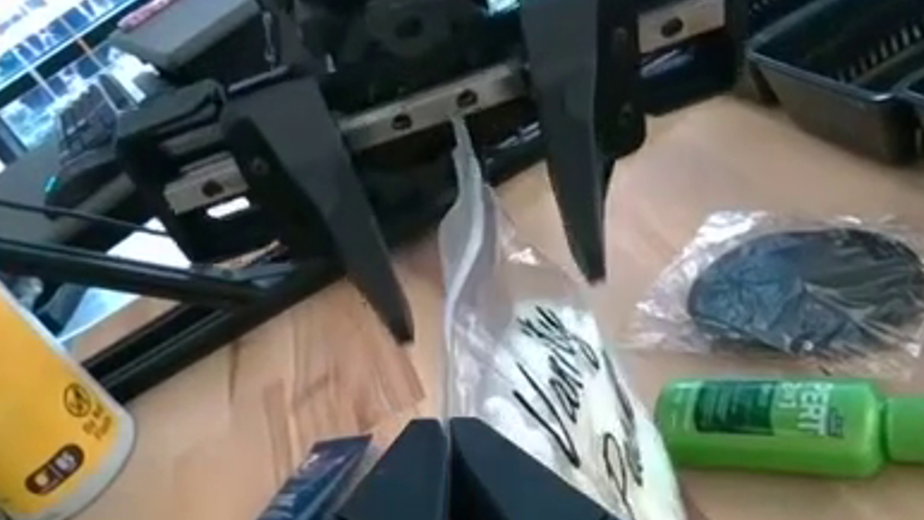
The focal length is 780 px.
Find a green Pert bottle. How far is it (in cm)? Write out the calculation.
Position in the image: (822, 427)
Opposite edges: (800, 379), (800, 473)
Span in pixels = 473 - 379 = 94 px
Actual span ≈ 3.5 cm
Depth = focal length * actual span / span in pixels = 780 * 3.5 / 94 = 29.0 cm
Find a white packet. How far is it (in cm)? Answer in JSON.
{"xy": [535, 370], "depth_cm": 14.7}
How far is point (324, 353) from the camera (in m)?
0.522
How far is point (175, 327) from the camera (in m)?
0.629
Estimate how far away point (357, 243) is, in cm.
18.6
